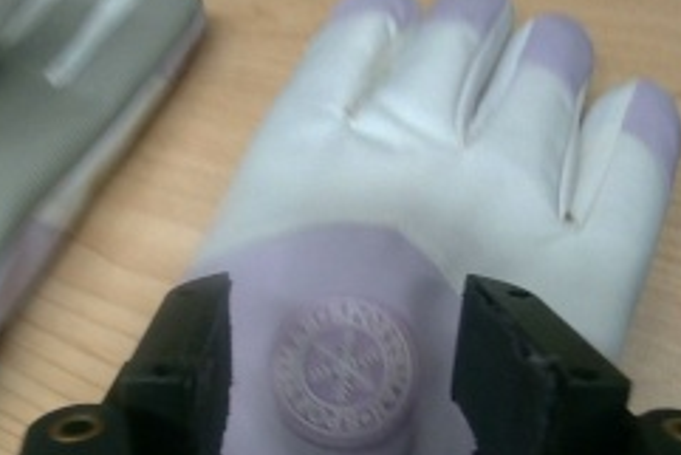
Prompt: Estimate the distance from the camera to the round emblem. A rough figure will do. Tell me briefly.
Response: Its depth is about 14 cm.

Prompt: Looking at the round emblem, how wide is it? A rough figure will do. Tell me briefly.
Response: My estimate is 3 cm.

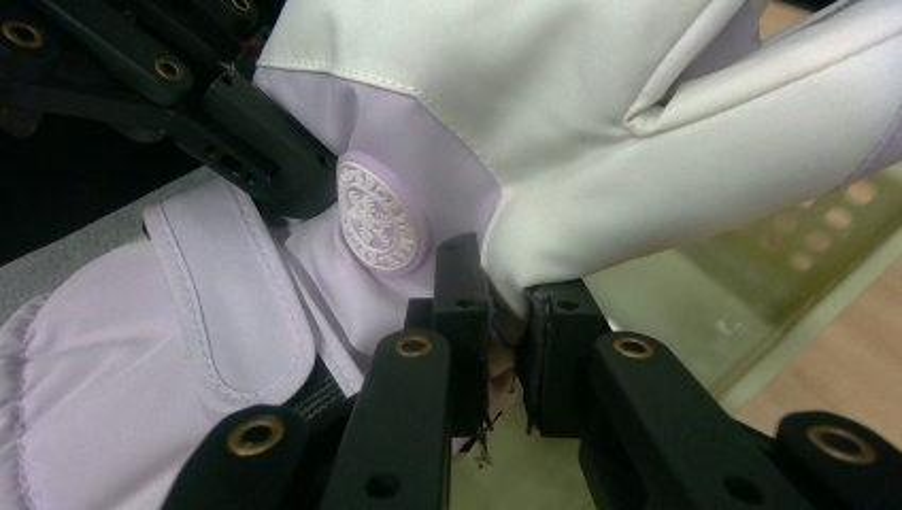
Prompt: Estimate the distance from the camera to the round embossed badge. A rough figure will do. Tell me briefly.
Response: Its depth is about 10 cm.

